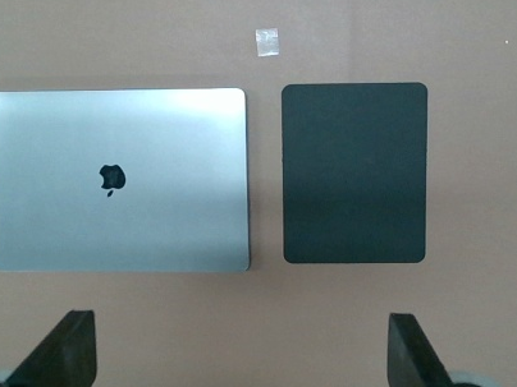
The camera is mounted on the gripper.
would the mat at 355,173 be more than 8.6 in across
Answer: no
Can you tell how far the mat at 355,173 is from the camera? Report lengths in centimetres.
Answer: 56.6 cm
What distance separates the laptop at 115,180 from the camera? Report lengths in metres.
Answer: 0.567 m
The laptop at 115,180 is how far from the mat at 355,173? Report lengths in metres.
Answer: 0.274 m
